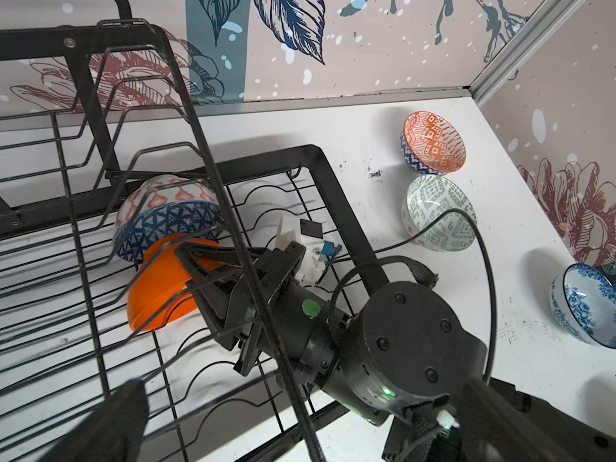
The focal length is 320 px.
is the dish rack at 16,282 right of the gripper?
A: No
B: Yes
A
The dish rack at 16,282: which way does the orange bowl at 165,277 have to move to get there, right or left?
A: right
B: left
B
